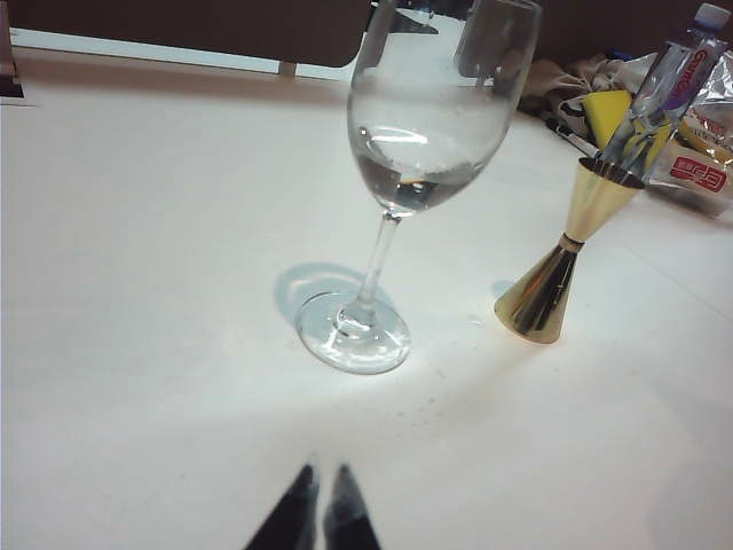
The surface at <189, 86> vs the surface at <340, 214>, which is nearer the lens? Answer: surface at <340, 214>
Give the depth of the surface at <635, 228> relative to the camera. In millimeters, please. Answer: 610
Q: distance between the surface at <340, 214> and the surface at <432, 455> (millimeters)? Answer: 238
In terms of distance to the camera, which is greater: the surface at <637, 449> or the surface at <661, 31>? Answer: surface at <661, 31>
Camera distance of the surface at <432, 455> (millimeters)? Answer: 270
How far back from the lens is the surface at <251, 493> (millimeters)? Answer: 227
